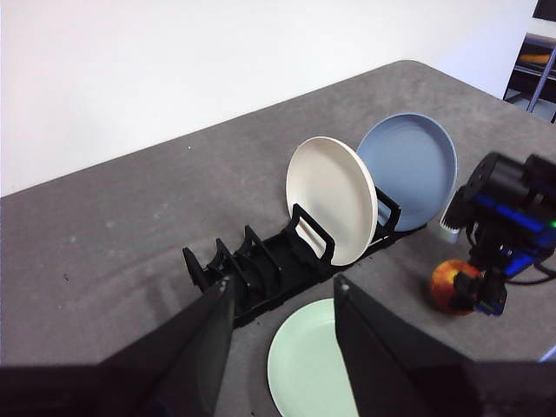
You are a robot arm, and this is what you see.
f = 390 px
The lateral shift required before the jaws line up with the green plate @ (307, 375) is 1.2 in right.
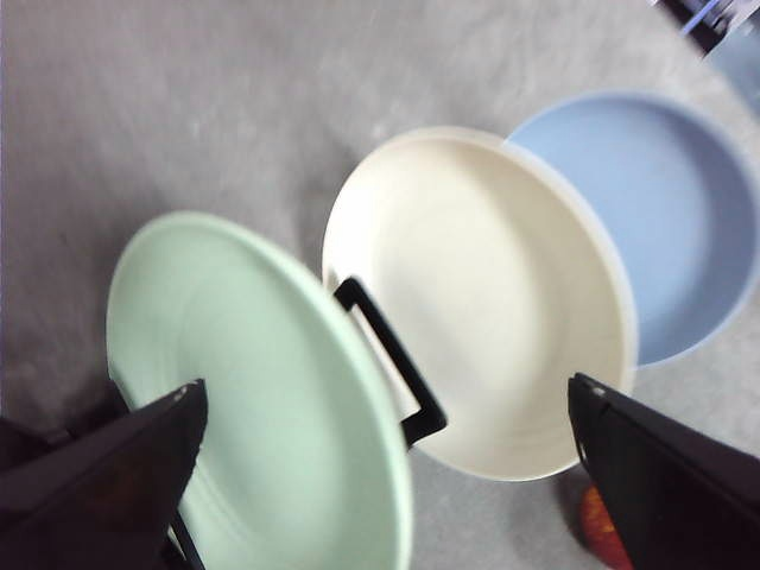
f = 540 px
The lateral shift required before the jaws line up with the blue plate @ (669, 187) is 7.7 in right.
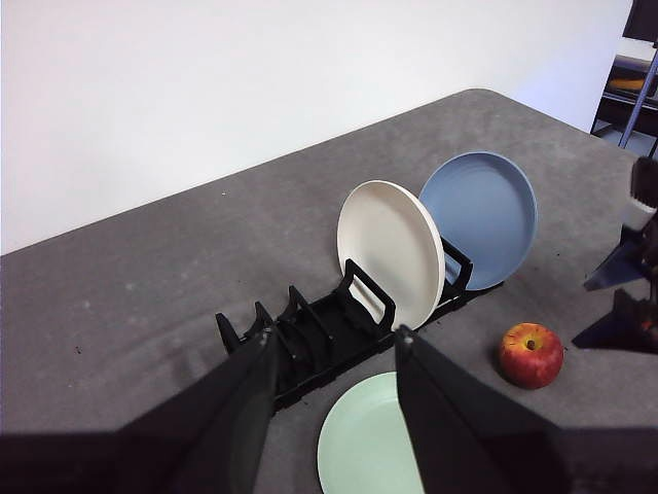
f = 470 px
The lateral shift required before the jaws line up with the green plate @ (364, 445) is 1.2 in right.
